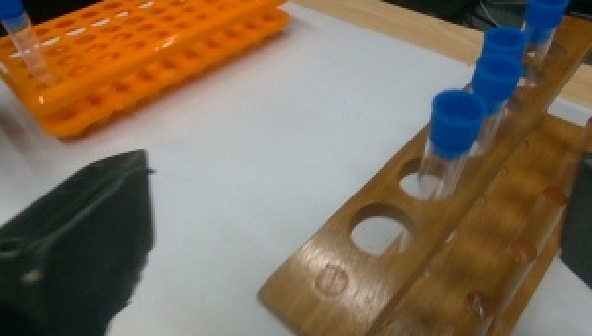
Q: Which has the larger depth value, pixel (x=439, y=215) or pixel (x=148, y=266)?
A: Pixel (x=148, y=266).
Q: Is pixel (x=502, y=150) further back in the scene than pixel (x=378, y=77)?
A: No.
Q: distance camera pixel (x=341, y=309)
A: Roughly 5.1 inches.
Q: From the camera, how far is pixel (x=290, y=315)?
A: Roughly 5.1 inches.
